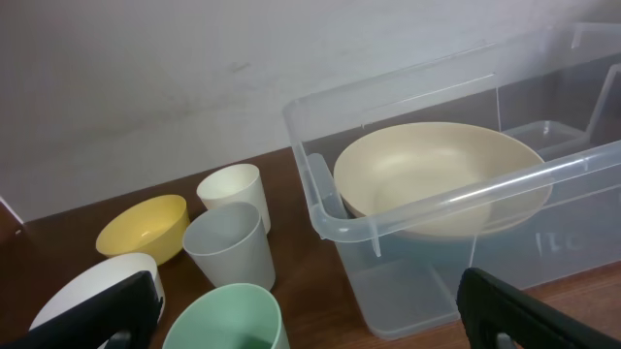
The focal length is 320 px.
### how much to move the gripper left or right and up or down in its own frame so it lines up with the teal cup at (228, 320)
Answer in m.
0.061 left, 0.127 down

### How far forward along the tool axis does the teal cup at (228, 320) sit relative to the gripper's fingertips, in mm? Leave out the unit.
91

